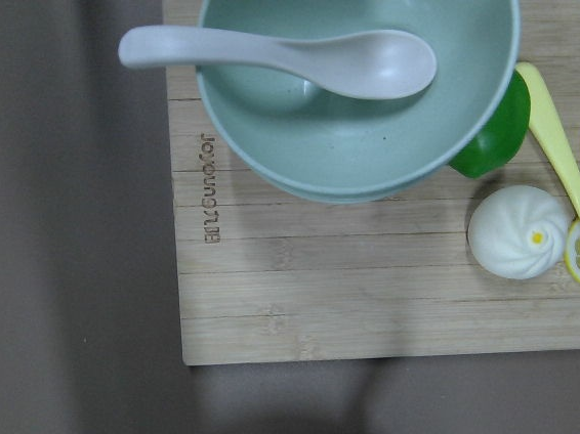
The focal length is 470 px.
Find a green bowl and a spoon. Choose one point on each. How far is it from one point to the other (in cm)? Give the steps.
Green bowl: at (324, 145), depth ≈ 24.8 cm
Spoon: at (387, 63), depth ≈ 23.9 cm
Offset in the image plane ≈ 5.1 cm
Depth offset = 24.8 − 23.9 = 0.9 cm
Total distance = √(offset in the image plane² + depth offset²) = √(5.1² + 0.9²) = 5.2 cm
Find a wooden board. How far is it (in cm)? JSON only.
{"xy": [291, 278], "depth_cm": 31.7}
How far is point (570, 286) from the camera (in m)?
0.33
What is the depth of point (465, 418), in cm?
34.1
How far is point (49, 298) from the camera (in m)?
0.32
